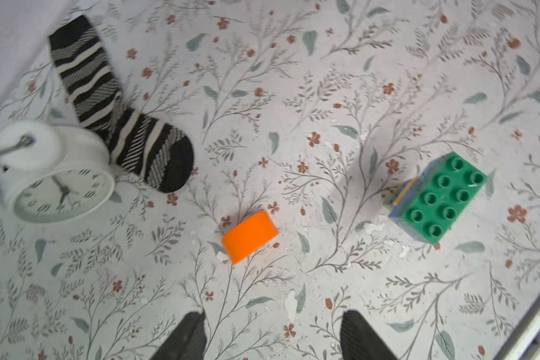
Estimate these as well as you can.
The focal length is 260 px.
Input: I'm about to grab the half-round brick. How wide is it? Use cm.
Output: 3.4 centimetres
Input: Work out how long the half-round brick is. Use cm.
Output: 6.1 centimetres
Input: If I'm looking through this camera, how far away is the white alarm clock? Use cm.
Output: 29.0 centimetres
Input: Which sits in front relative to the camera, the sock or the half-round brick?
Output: the half-round brick
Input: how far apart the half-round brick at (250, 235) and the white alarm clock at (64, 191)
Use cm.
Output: 21.4 centimetres
